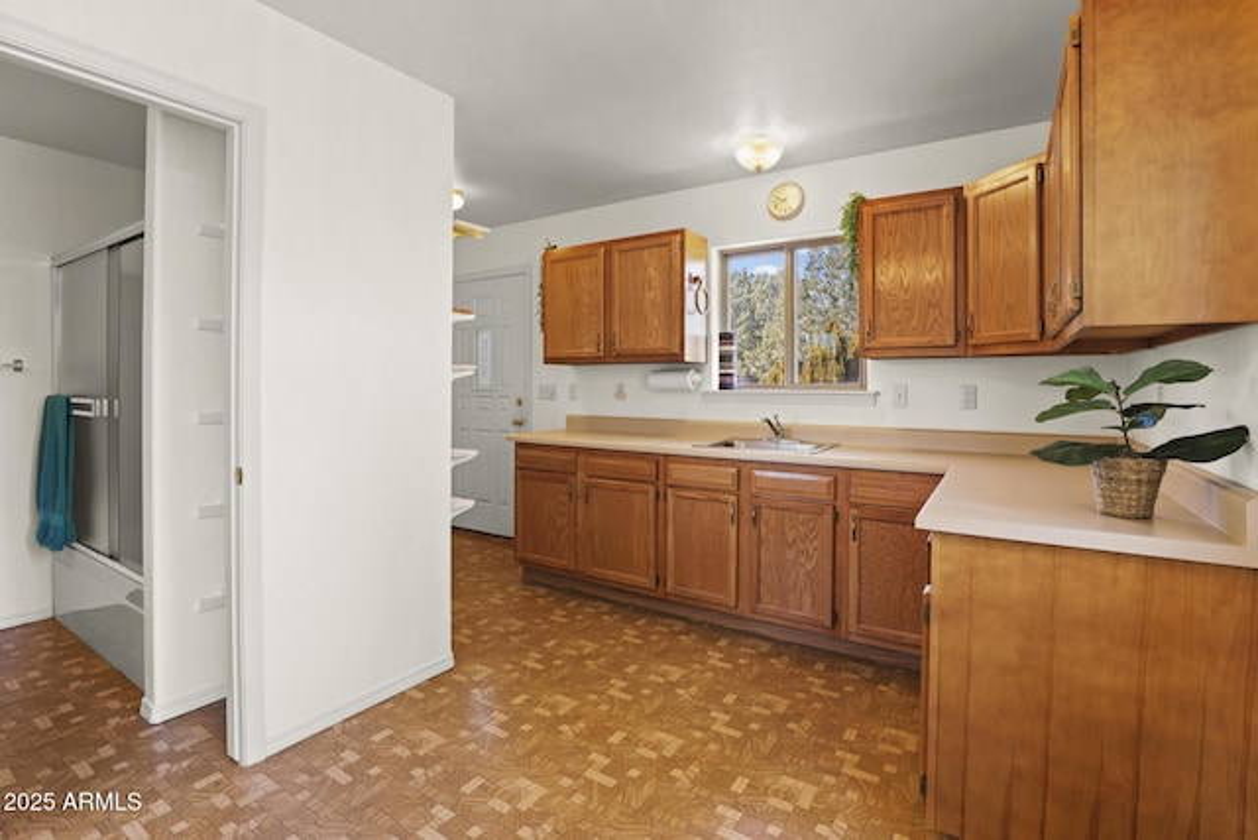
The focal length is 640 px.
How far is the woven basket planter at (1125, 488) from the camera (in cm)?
152.6
